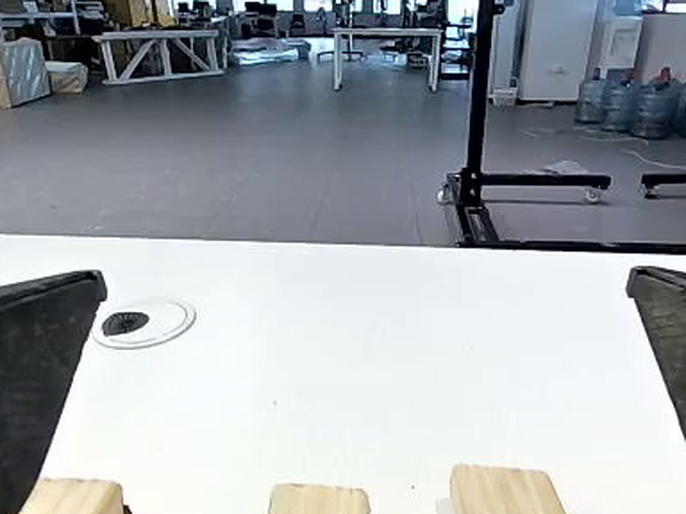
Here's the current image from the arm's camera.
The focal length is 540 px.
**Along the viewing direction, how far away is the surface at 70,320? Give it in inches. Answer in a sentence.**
That's 3 in.

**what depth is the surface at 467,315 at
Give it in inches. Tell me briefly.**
14 in, roughly.

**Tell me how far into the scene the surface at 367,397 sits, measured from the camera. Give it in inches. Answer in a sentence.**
It's 11 in away.

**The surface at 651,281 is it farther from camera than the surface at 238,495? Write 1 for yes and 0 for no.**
0

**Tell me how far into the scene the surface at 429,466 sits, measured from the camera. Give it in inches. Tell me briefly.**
Depth: 10 in.

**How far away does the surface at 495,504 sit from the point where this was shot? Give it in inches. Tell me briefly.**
8 in from the camera.

